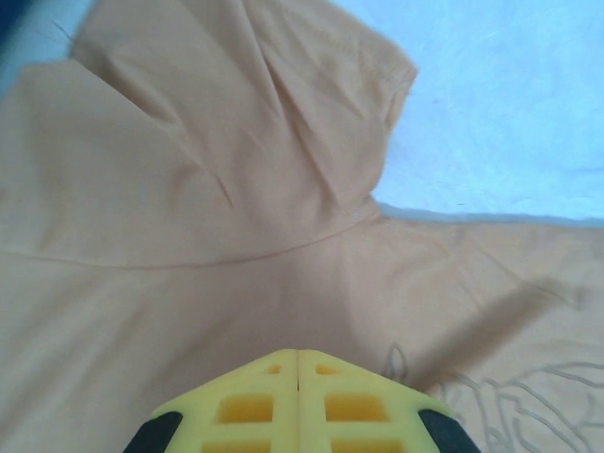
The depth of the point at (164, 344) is 157 millimeters.
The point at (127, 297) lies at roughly 153 millimeters from the camera.
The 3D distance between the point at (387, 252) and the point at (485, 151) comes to 80 millimeters.
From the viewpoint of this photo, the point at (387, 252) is 185 millimeters away.
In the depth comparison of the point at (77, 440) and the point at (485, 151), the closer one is the point at (77, 440).
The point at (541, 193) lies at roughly 212 millimeters from the camera.
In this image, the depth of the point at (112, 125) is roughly 154 millimeters.
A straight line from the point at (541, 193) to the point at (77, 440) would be 255 millimeters long.
